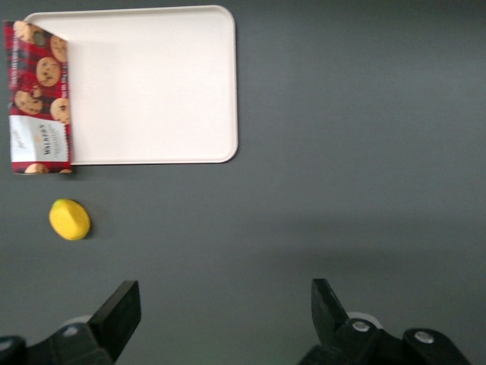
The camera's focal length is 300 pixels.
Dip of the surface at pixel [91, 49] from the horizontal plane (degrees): 0
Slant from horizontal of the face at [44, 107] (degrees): 77
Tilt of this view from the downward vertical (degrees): 9
